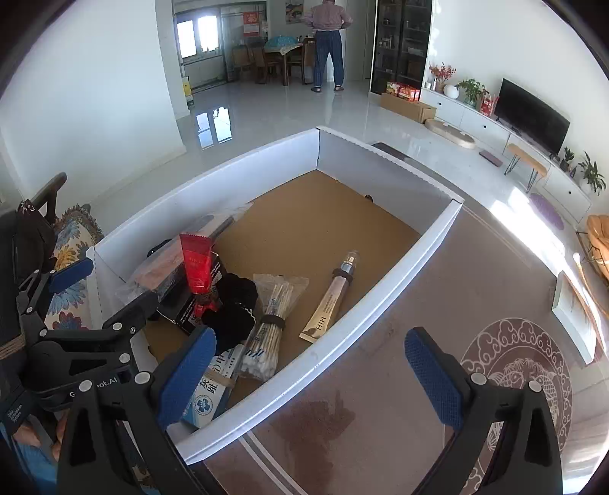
lens-to-point (233,105) distance:
2649 mm
point (258,275) z distance from camera:
304 mm
point (383,360) vs point (506,254) closest:
Point (383,360)
distance camera to point (295,434):
210 mm
point (125,148)-point (486,295) closer to camera:
Point (486,295)
point (383,360) to point (486,295) dist:
223 mm
point (125,148) distance from point (258,275):
1889 mm
